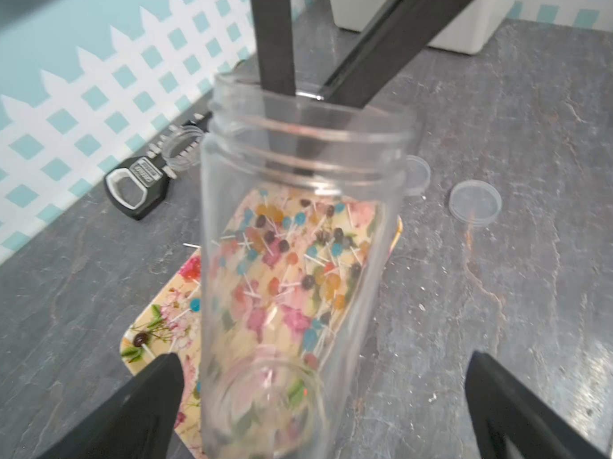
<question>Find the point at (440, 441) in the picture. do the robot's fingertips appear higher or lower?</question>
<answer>higher</answer>
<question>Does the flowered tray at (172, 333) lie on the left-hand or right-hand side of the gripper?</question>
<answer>left</answer>
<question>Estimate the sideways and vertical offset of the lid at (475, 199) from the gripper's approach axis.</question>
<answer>right by 7.3 inches; down by 2.7 inches</answer>
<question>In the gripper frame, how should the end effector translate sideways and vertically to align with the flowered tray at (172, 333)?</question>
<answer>left by 6.6 inches; down by 7.3 inches</answer>
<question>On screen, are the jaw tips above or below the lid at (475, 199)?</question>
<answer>below</answer>
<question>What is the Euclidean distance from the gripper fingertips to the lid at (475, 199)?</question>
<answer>12.8 inches</answer>
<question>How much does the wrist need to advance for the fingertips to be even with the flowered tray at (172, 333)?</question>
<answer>6.9 inches</answer>
